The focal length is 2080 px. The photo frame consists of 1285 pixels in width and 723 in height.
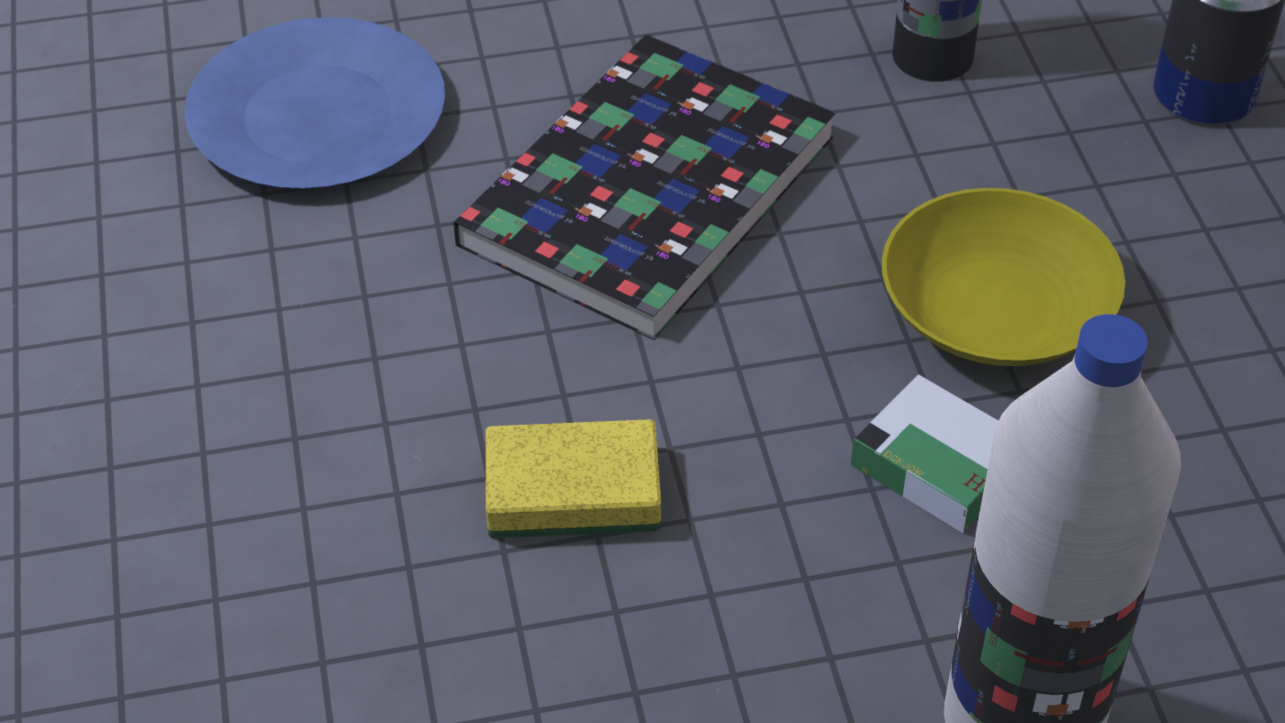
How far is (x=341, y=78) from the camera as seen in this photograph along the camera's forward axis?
152.4cm

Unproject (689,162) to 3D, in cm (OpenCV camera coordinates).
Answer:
(3.3, -13.7, 143.2)

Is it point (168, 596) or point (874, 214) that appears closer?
point (168, 596)

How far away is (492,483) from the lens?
1239 mm

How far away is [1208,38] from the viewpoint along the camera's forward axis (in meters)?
1.431

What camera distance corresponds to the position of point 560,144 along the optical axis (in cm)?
144.6

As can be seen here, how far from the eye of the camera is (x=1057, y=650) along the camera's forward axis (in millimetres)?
1035

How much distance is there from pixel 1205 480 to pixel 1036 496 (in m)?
0.348

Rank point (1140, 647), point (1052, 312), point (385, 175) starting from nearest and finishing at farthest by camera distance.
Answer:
point (1140, 647), point (1052, 312), point (385, 175)

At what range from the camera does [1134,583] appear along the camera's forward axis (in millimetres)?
1008

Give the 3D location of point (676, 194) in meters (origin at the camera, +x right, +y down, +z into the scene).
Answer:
(0.023, -0.114, 1.412)

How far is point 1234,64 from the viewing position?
56.81 inches

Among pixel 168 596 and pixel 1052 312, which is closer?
pixel 168 596

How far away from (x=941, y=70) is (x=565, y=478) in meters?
0.473

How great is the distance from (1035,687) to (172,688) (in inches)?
18.91

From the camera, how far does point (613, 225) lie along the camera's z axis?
1392mm

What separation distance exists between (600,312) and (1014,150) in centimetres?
33.0
